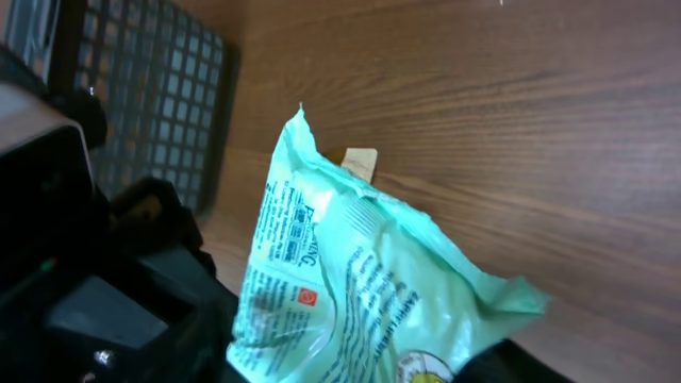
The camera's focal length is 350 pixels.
Operator: Camera distance of the point at <301, 217> (centimeters)?
Robot: Around 9.3 cm.
Operator: depth from camera for the point at <520, 161>
In centimeters, please.
Robot: Around 32.7 cm.
Operator: how far the point at <538, 16> from the point at <165, 26>
In centimeters, please.
Robot: Around 47.9 cm.
Operator: How much further away from here is the point at <165, 26> than the point at <453, 344> (centimeters)?
Robot: Around 42.8 cm.
Operator: Say the depth of the point at <538, 16>. In centimeters, please.
Robot: Around 32.9 cm.
